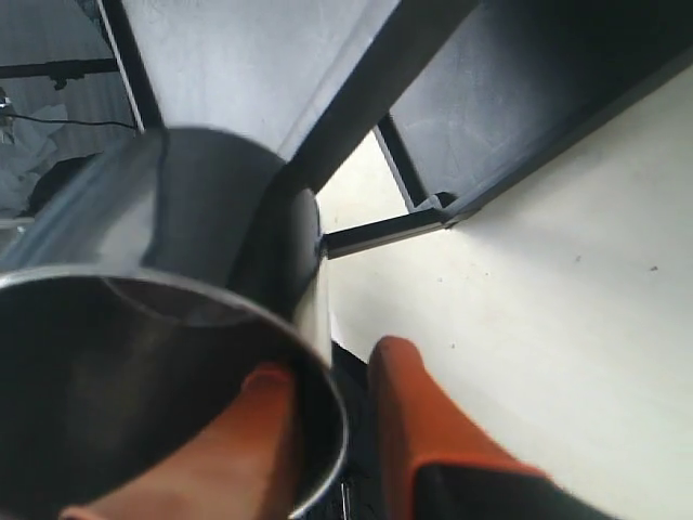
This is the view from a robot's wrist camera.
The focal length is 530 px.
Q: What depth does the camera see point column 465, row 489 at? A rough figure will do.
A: about 0.06 meters
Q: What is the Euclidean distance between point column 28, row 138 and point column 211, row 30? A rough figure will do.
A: about 2.48 meters
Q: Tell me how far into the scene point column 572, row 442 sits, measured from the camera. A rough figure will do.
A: about 0.33 meters
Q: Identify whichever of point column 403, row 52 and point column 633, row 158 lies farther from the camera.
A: point column 633, row 158
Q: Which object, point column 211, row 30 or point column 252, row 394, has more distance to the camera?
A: point column 211, row 30
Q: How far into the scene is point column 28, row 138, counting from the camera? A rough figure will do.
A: about 2.31 meters
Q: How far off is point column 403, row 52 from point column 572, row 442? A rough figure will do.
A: about 0.30 meters
